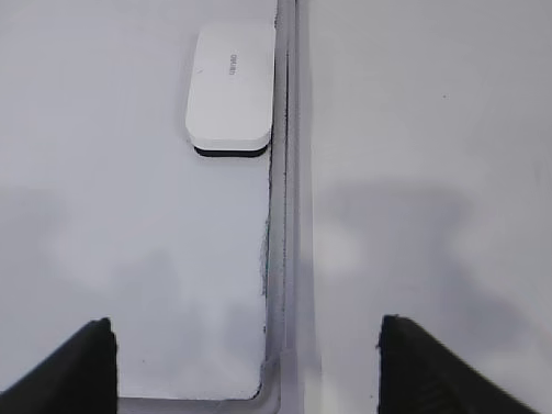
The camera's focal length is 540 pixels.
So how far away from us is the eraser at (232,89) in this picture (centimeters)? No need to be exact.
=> about 41cm
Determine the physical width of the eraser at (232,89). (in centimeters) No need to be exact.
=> about 7cm
